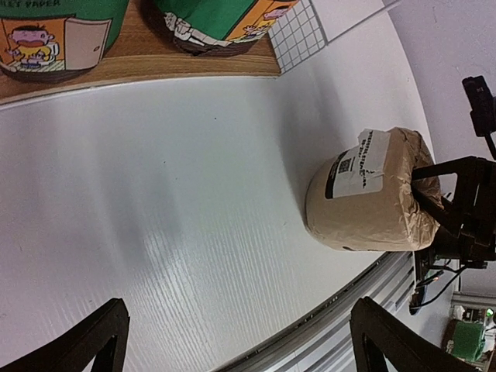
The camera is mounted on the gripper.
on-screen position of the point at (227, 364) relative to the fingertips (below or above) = below
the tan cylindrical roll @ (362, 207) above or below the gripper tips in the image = above
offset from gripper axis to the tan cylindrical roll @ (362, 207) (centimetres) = 10.4 right, 2.2 down
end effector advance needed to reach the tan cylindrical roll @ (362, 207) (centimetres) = 11.9
